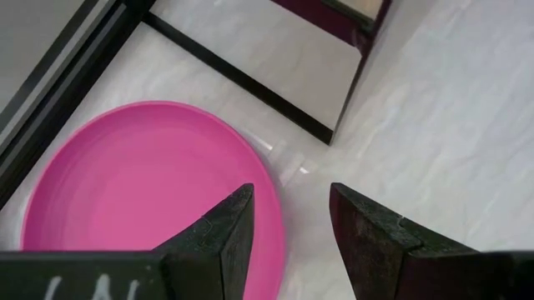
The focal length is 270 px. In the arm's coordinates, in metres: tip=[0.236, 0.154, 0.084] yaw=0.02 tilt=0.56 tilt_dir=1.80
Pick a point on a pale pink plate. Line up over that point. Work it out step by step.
Pale pink plate: pixel (156, 161)
Going straight down, the gripper lands at: (300, 202)
Error right in the picture ≈ -0.112 m
Error up in the picture ≈ 0.032 m
Picture right, in the arm's axes = (cos(yaw), sin(yaw)) = (cos(0.02), sin(0.02)) = (1.000, 0.020)
Picture up, in the arm's axes = (-sin(yaw), cos(yaw)) = (-0.020, 1.000)
Move = error right × picture right + error up × picture up = -0.112 × (1.000, 0.020) + 0.032 × (-0.020, 1.000) = (-0.113, 0.030) m
Target = tip + move = (0.236, 0.154) + (-0.113, 0.030) = (0.123, 0.184) m
Length of the move = √((-0.113)² + 0.030²) = 0.117 m
Lined up already (within 0.02 m)? 0.117 ≥ 0.02, so no
